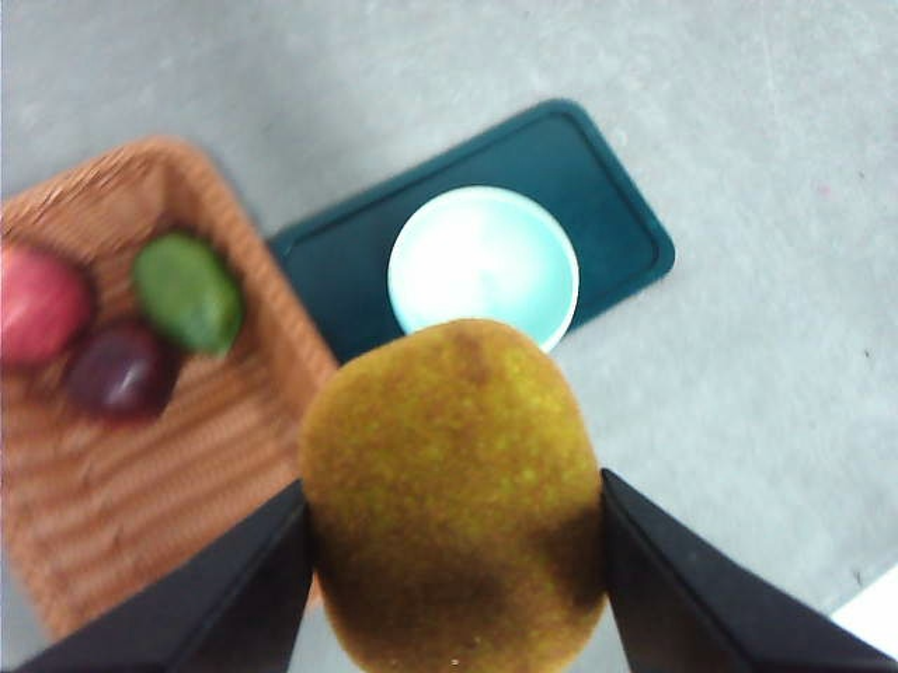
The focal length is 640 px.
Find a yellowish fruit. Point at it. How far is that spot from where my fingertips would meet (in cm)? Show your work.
Where the fingertips would meet: at (464, 489), depth ≈ 12.3 cm
Yellowish fruit: at (458, 491), depth ≈ 9.6 cm
Ahead = object depth - fingertip depth = 9.6 - 12.3 = -2.7 cm
Right of the fingertips ≈ -0.1 cm
Down from the fingertips ≈ -0.6 cm
Distance = √(ahead² + right² + down²) = √((-2.7)² + (-0.1)² + (-0.6)²) = 2.8 cm
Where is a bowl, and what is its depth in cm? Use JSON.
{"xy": [480, 267], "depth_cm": 45.4}
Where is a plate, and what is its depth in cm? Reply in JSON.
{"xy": [618, 211], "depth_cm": 48.7}
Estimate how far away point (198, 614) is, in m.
0.077
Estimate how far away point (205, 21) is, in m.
0.489
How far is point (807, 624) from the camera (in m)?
0.073
